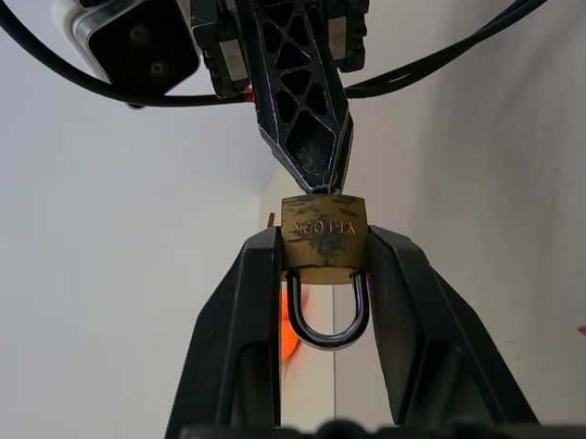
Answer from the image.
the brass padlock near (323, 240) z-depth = 9.3 centimetres
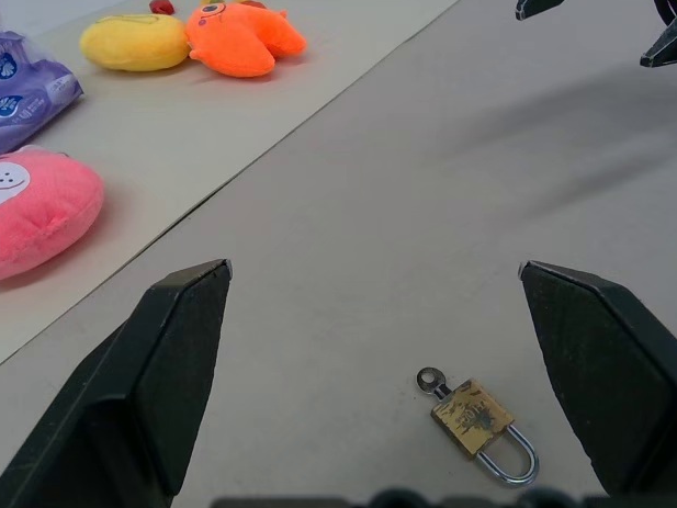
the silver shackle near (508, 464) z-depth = 16.3 centimetres
